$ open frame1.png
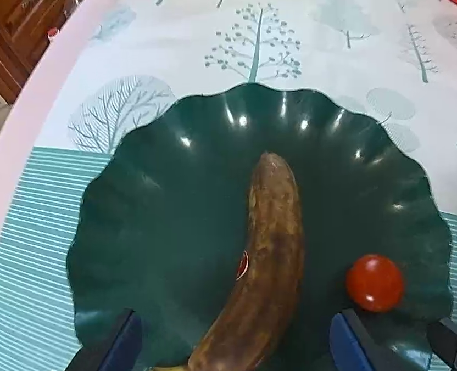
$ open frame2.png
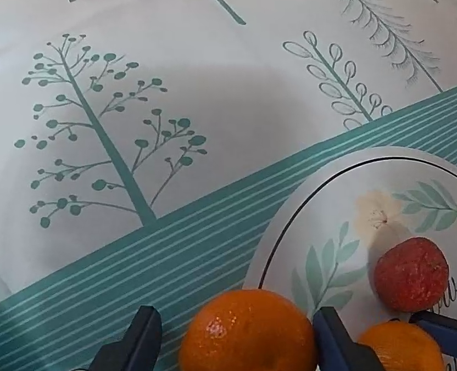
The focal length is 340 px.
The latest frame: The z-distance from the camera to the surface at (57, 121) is 6 inches.
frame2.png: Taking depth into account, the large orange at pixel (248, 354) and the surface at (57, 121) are 5 inches apart.
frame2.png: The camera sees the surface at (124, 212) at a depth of 5 inches.
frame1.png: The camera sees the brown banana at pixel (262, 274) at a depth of 7 inches.
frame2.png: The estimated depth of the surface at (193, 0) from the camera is 8 inches.
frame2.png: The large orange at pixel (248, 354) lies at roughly 4 inches from the camera.
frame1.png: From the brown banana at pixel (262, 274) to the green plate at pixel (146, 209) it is 4 inches.
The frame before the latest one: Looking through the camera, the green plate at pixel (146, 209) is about 9 inches away.
